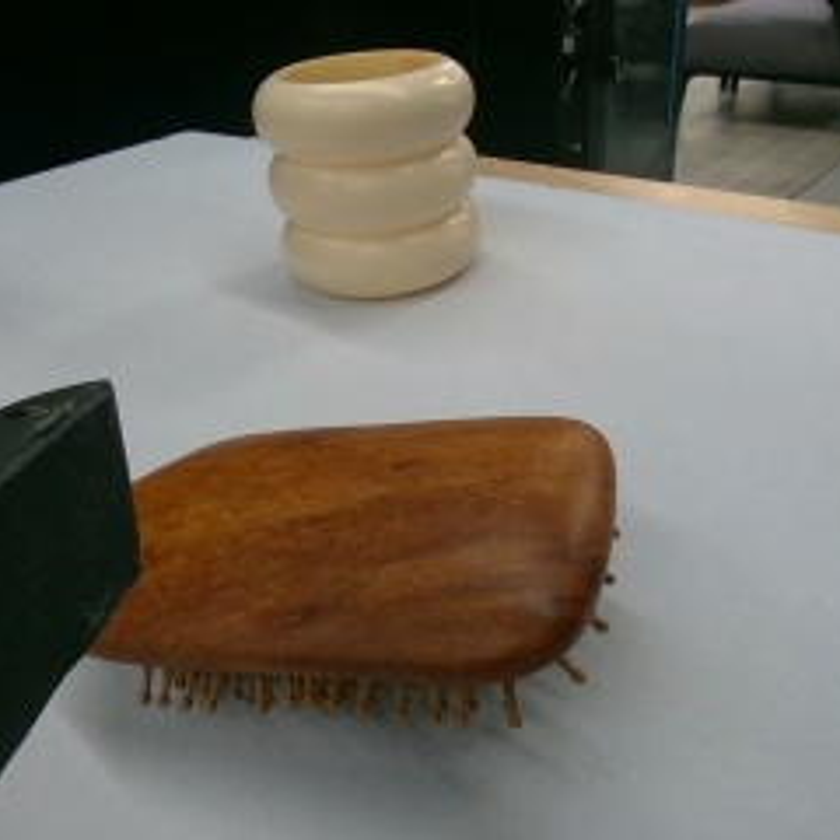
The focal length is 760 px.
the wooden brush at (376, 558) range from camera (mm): 156
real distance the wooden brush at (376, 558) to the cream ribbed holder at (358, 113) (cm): 22.9
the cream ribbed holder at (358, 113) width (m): 0.096
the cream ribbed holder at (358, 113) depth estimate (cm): 32.1
